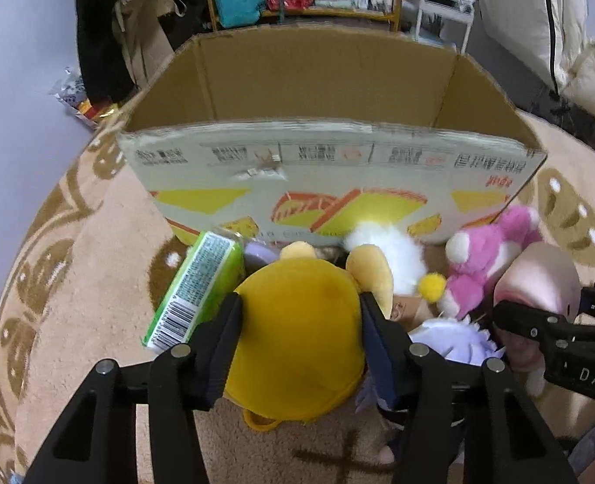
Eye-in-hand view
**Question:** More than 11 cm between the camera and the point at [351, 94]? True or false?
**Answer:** True.

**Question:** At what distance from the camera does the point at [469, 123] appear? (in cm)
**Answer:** 18.3

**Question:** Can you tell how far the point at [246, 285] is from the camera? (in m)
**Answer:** 0.120

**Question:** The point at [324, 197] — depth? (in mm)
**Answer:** 143

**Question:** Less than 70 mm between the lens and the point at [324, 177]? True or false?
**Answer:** False.

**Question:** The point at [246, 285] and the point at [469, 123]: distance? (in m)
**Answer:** 0.221

